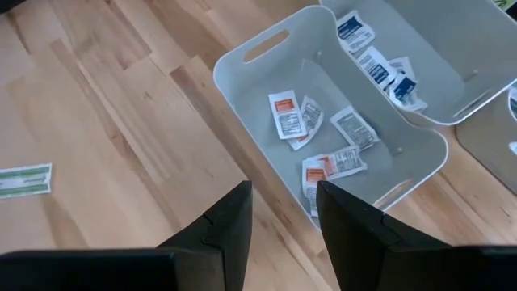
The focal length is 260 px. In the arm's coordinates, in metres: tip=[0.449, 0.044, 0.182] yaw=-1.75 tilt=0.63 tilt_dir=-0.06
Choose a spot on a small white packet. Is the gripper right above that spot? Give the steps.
Small white packet: at (292, 129)
Going straight down, the gripper lands at: (287, 207)
Offset right in the picture ≈ 0.007 m
Offset up in the picture ≈ 0.087 m
Picture right, in the arm's axes = (cos(yaw), sin(yaw)) = (cos(-1.75), sin(-1.75)) = (-0.178, -0.984)
Picture up, in the arm's axes = (-sin(yaw), cos(yaw)) = (0.984, -0.178)
Move = offset right × picture right + offset up × picture up = 0.007 × (-0.178, -0.984) + 0.087 × (0.984, -0.178) = (0.084, -0.022) m
Goal = tip + move = (0.449, 0.044) + (0.084, -0.022) = (0.533, 0.022) m
Length of the move = √(0.084² + (-0.022)²) = 0.087 m
Lined up (within 0.02 m)? 0.087 ≥ 0.02, so no
